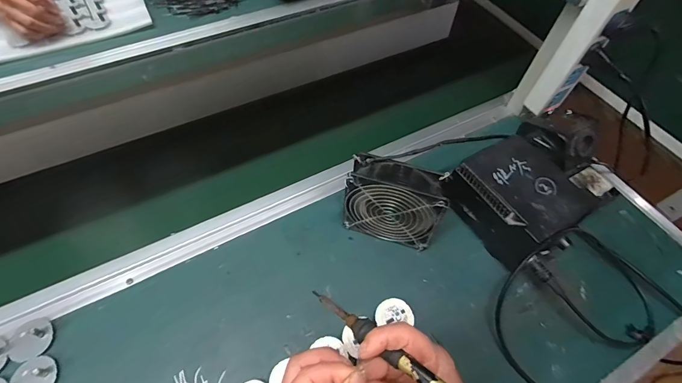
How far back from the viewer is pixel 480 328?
428mm

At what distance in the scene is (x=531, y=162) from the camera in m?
0.458

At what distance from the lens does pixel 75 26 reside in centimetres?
70.7

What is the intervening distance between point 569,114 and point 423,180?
0.998 ft

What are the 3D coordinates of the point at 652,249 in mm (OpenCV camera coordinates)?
(436, 82, 488)

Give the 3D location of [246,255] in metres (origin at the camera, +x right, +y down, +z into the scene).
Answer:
(-0.129, 0.087, 0.474)

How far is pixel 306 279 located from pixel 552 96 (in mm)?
463

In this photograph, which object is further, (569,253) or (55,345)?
(569,253)

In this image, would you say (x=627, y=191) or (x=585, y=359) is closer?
(x=585, y=359)

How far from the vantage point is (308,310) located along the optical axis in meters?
0.430

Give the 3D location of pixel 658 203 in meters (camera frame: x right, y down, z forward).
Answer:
(0.652, 0.024, 0.715)

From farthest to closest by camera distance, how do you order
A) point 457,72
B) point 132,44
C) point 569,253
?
point 132,44, point 457,72, point 569,253

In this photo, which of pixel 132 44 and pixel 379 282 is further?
pixel 132 44

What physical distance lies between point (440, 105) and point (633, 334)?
440mm

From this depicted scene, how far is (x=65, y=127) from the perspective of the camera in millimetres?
575

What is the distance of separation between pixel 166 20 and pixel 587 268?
0.894m

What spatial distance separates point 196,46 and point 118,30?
0.169 meters

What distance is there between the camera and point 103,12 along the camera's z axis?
73.6cm

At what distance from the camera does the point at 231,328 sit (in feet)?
1.388

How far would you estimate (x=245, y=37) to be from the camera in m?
0.757

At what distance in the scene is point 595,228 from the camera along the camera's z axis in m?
0.488

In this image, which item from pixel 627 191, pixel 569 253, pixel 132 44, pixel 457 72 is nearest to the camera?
pixel 569 253

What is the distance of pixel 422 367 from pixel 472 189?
0.254 metres
